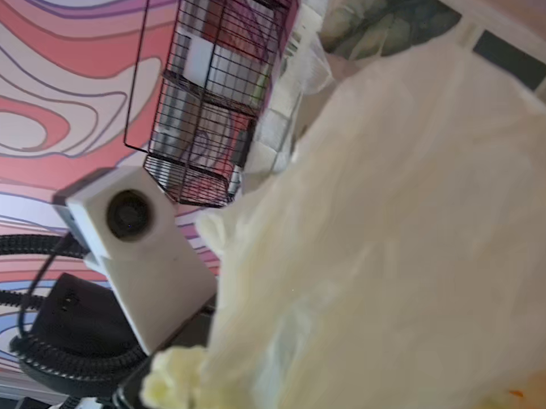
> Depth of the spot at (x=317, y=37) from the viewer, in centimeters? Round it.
26 centimeters.
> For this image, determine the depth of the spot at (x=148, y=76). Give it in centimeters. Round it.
That's 61 centimeters.
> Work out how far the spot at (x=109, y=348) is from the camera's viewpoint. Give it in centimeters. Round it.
I'd estimate 24 centimeters.
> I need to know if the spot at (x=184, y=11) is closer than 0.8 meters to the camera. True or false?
True.
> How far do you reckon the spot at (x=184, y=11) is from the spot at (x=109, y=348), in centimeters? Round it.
Somewhere around 46 centimeters.
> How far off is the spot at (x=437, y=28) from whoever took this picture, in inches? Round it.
Its depth is about 10 inches.
